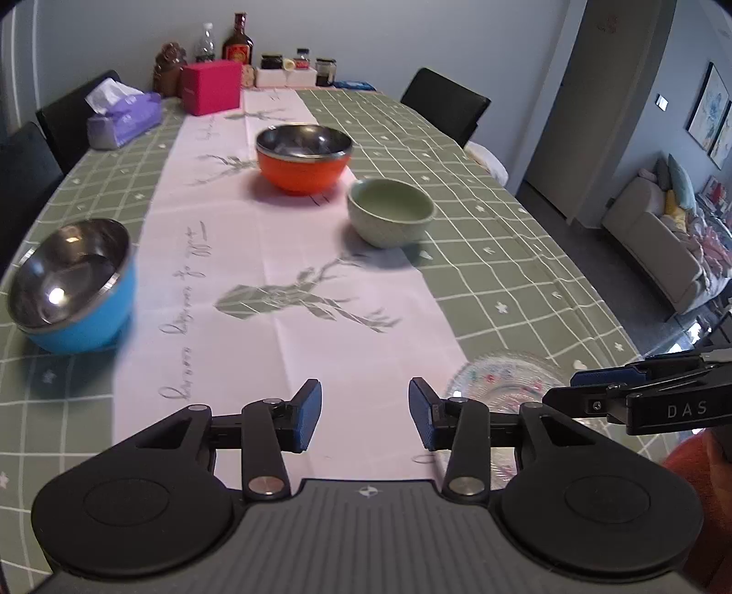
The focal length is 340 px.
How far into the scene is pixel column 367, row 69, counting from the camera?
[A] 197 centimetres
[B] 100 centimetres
B
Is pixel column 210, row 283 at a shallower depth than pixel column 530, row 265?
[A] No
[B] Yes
B
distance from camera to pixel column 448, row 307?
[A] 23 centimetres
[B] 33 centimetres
B
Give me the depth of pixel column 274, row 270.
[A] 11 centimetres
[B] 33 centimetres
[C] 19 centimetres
B
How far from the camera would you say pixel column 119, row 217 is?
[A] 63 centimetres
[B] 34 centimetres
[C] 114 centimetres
B
